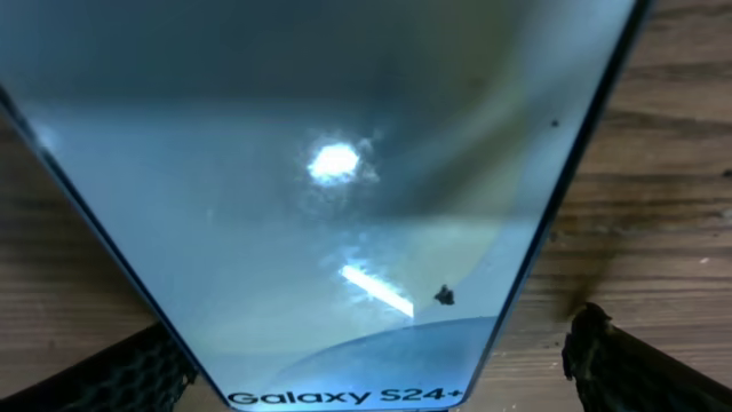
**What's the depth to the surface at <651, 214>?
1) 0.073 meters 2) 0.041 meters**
1

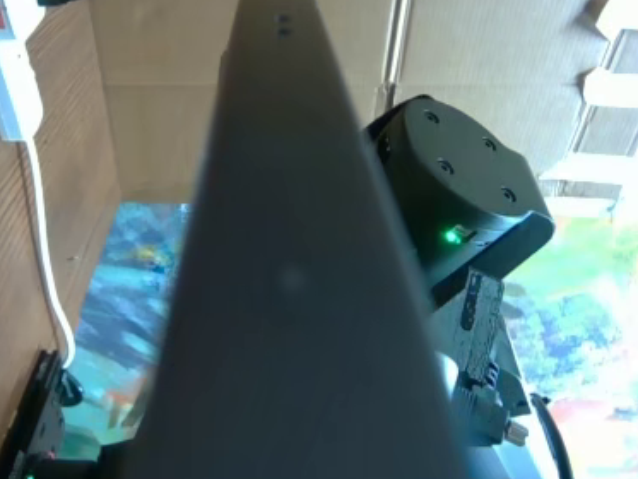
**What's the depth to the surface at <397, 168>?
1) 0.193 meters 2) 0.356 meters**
1

